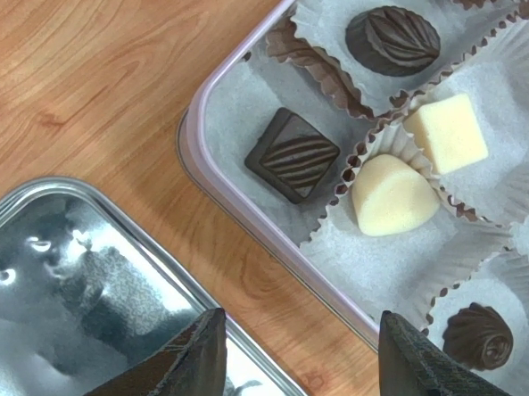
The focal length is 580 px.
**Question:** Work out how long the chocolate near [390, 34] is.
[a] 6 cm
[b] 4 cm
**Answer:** b

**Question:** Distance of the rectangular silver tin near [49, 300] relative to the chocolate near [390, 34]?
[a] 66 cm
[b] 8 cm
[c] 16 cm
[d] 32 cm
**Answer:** c

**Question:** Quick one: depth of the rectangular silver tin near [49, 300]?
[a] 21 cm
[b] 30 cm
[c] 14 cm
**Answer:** a

